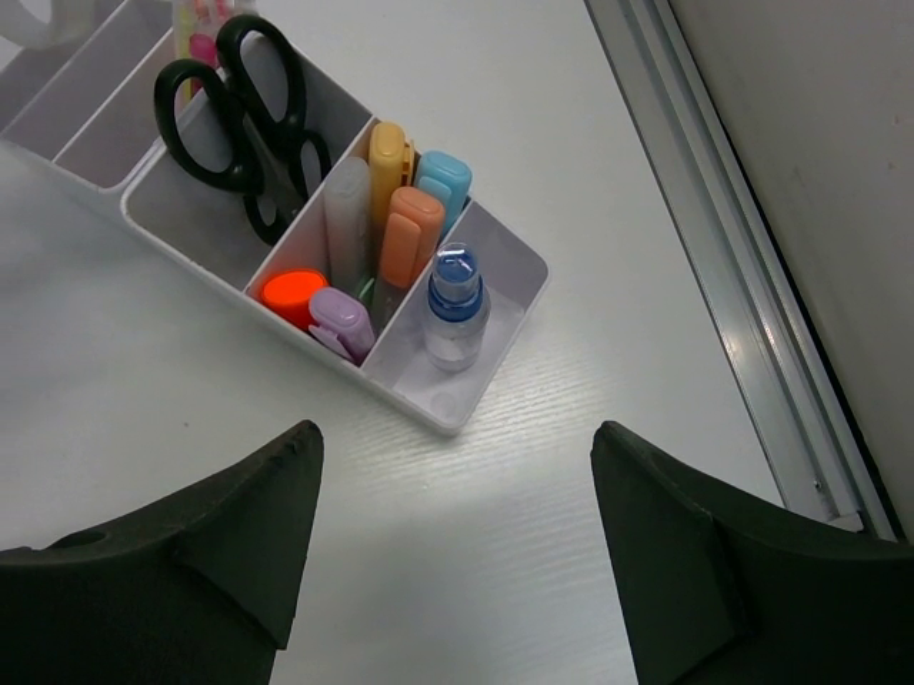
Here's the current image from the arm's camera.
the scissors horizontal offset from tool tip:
Left: 8.1 centimeters.
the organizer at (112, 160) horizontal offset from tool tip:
Left: 14.6 centimeters.
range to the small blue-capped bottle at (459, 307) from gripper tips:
7.8 centimeters.
